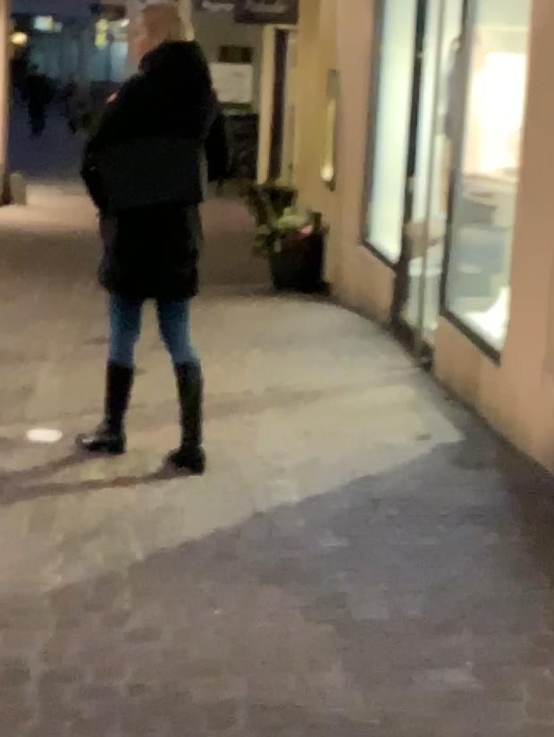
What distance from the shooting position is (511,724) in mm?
3259

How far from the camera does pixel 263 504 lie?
499 cm

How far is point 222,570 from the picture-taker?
4.29 meters

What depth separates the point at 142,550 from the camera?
4.45 m

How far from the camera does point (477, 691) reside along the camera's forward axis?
345cm

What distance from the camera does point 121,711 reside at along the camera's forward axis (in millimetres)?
3292
